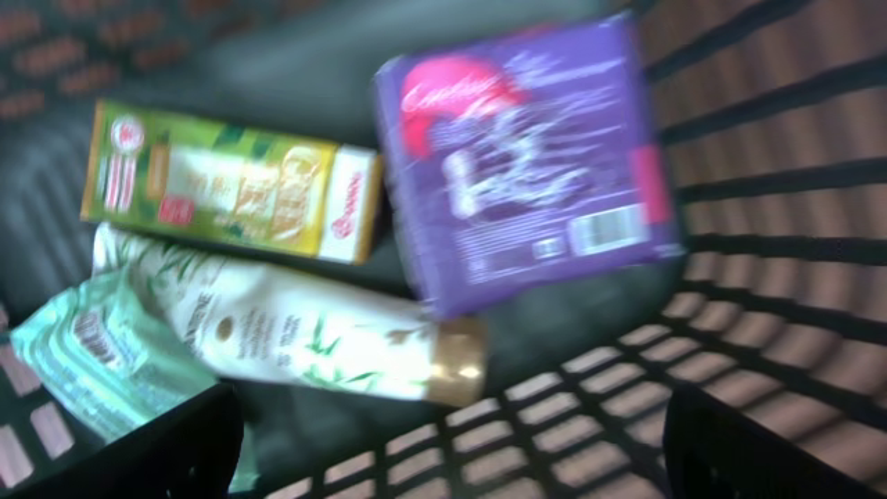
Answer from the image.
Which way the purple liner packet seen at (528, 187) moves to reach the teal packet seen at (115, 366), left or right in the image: left.
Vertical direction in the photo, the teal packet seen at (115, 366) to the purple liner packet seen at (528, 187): up.
